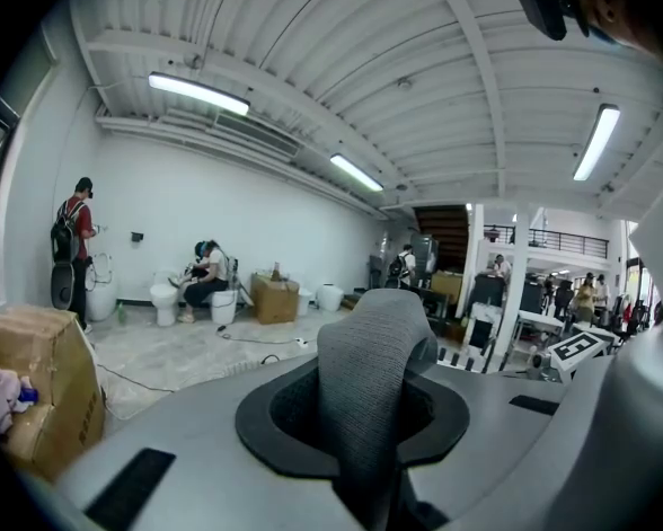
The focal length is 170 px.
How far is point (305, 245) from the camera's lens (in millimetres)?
3589

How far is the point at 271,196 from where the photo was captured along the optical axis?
299.0cm

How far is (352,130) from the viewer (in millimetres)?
1908

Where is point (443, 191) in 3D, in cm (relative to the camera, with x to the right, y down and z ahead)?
(222.8, -152.8, 285.4)

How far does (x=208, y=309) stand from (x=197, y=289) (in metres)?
0.721

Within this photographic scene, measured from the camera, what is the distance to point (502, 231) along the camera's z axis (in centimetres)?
566.6

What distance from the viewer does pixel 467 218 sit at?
3.095 metres

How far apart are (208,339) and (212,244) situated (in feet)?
3.973

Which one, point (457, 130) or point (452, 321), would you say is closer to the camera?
point (457, 130)

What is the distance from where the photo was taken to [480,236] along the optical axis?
336.7 cm

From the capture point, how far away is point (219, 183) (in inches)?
94.07

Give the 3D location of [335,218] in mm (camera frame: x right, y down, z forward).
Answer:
(87, -1144, 4015)

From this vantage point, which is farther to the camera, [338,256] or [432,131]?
[338,256]

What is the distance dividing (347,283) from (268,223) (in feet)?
8.376

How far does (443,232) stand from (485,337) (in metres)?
2.784

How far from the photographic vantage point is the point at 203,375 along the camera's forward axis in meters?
1.132

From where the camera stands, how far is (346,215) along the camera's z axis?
4.236 meters

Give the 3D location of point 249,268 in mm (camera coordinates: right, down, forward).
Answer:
(-1471, 56, 2927)

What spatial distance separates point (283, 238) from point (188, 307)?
199.2 cm

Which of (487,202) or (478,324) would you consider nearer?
(478,324)

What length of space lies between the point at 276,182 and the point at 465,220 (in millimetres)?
4130

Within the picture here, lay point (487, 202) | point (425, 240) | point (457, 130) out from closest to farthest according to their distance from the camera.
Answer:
1. point (457, 130)
2. point (487, 202)
3. point (425, 240)

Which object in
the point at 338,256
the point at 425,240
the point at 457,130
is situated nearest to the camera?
the point at 457,130
